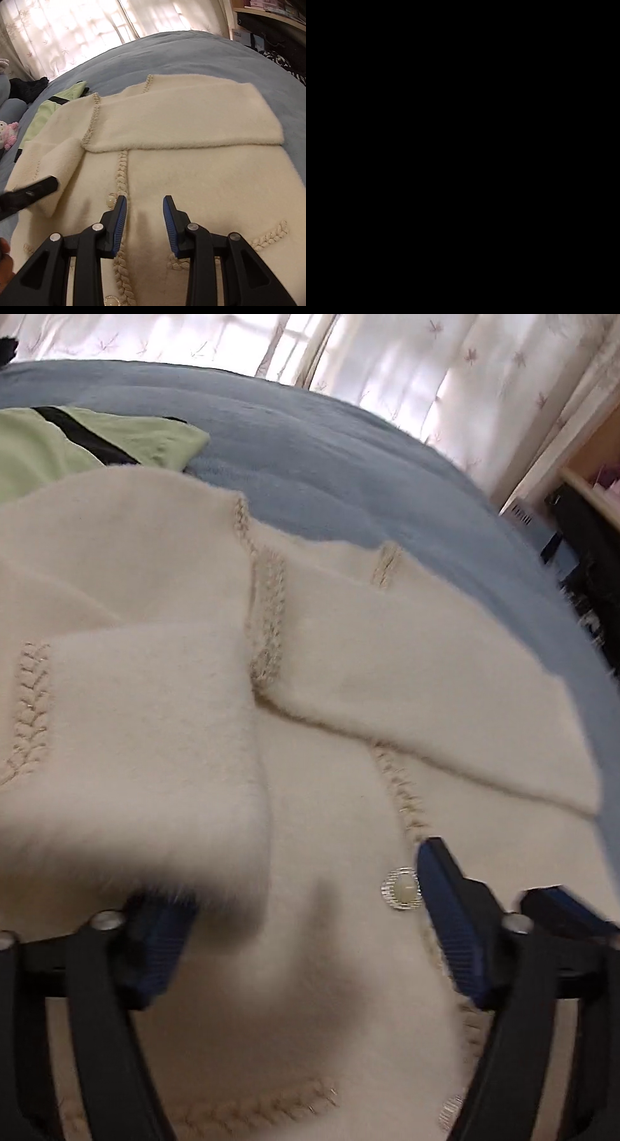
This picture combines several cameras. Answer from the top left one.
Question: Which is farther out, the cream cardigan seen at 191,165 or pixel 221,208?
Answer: The more distant is the cream cardigan seen at 191,165.

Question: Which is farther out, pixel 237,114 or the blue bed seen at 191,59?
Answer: The more distant is the blue bed seen at 191,59.

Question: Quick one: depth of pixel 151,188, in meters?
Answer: It's about 0.180 m away.

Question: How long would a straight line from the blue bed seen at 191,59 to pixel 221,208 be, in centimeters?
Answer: The distance is about 49.3 cm.

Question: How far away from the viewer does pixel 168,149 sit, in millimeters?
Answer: It's about 214 mm away.

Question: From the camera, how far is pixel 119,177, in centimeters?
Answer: 19.7 cm from the camera.

